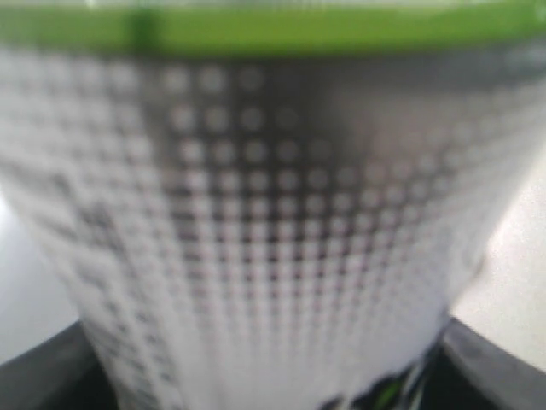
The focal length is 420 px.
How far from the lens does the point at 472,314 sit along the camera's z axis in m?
0.169

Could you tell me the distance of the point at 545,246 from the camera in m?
0.201

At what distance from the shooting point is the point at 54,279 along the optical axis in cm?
19.4

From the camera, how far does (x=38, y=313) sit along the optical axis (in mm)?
177

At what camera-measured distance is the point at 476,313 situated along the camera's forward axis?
170 mm

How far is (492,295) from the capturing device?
0.176m

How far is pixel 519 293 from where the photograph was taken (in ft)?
0.582
